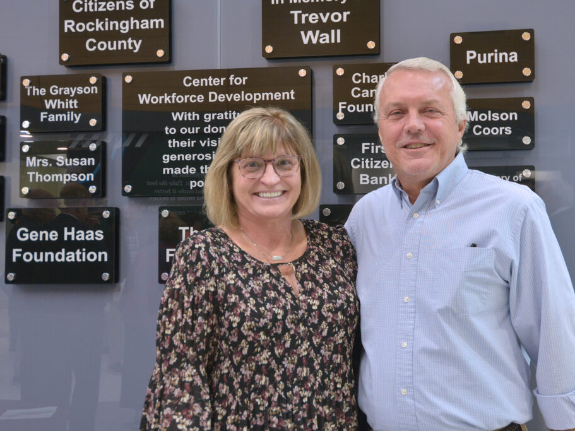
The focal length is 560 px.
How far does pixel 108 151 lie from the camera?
1.77 meters

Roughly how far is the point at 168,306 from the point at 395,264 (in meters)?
0.53

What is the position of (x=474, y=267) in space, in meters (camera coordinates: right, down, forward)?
(0.41, 0.11, 1.22)

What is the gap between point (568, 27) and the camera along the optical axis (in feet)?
5.18

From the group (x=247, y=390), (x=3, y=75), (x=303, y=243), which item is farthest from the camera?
(x=3, y=75)

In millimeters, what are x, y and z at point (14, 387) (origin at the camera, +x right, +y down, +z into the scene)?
(-871, 547, 1791)

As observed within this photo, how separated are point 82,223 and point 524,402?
1.34 metres

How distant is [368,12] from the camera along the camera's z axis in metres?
1.65

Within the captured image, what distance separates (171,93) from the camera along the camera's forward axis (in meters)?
1.74

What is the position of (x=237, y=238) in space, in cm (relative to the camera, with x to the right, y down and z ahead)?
(-12, 5, 134)

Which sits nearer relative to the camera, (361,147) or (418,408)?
(418,408)

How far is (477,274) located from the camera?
122 centimetres

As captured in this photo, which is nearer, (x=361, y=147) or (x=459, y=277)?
(x=459, y=277)

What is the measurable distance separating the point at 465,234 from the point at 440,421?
1.35 ft

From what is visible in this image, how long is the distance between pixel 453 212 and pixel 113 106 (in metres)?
1.11

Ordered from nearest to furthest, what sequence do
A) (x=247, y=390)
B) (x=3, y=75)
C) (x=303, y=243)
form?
(x=247, y=390) → (x=303, y=243) → (x=3, y=75)

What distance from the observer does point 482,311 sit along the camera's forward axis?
122 cm

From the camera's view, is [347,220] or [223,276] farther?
[347,220]

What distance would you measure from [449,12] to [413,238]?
2.49ft

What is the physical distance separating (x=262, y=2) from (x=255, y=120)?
56 centimetres

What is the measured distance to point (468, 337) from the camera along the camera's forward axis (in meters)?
1.21

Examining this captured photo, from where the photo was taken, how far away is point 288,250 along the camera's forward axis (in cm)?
138

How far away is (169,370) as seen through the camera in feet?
3.82
